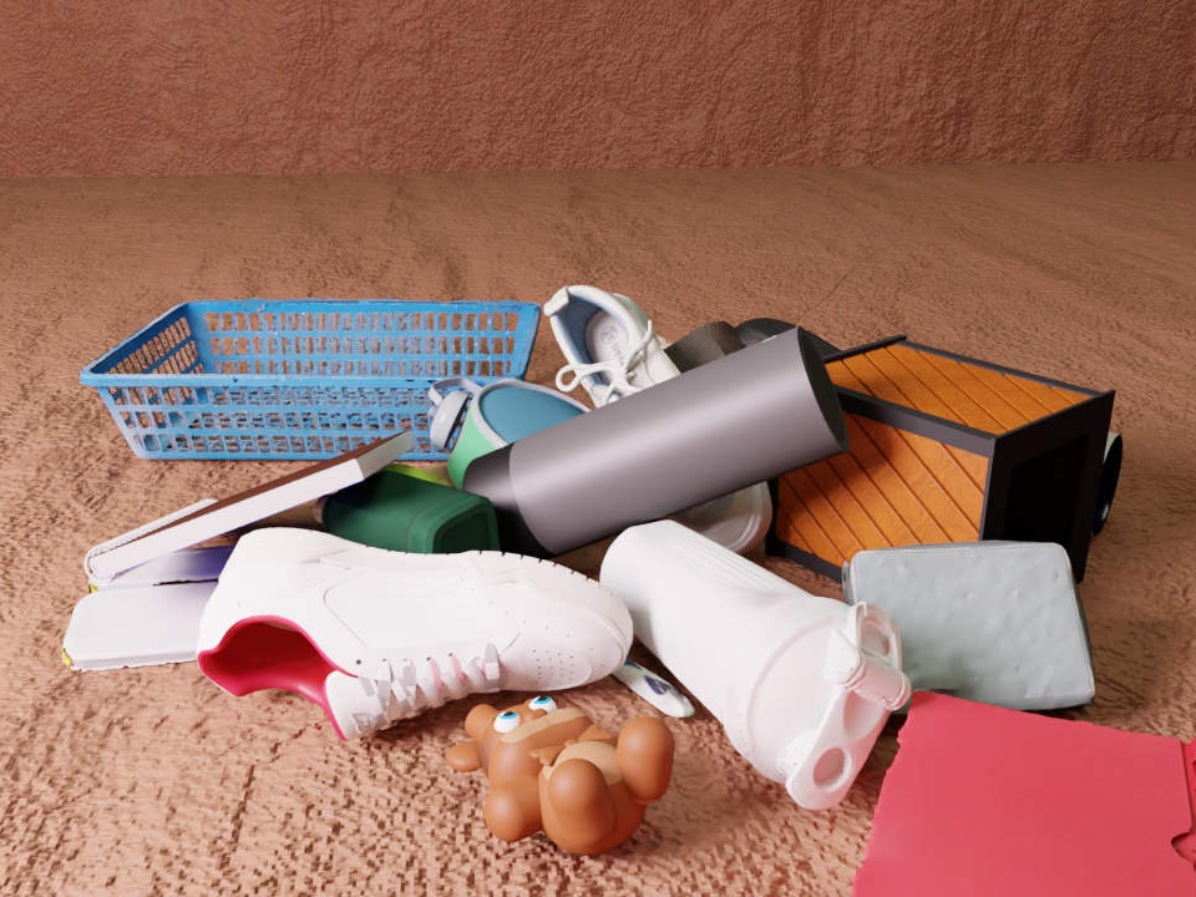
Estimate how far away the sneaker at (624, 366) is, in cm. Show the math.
Edges: (551, 297), (766, 533)
Physical span parallel to the image plane ≈ 23.0 cm
Span in the image = √((766 − 551)² + (533 − 297)²) = 319 px
Focal length ≈ 1140 px
Depth = focal length × physical span / span in the image = 1140 × 23.0 / 319 = 82.2 cm
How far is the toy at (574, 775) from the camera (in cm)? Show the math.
Edges: (445, 758), (673, 758)
Physical span parallel to the image plane ≈ 11.1 cm
Span in the image = 673 − 445 = 228 px
Depth = focal length × physical span / span in the image = 1140 × 11.1 / 228 = 55.5 cm
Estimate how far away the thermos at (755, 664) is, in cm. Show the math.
Edges: (620, 533), (877, 740)
Physical span parallel to the image plane ≈ 18.4 cm
Span in the image = √((877 − 620)² + (740 − 533)²) = 330 px
Depth = focal length × physical span / span in the image = 1140 × 18.4 / 330 = 63.6 cm
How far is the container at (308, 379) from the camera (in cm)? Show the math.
Edges: (79, 373), (525, 373)
Physical span parallel to the image plane ≈ 41.0 cm
Span in the image = 525 − 79 = 446 px
Depth = focal length × physical span / span in the image = 1140 × 41.0 / 446 = 104.8 cm
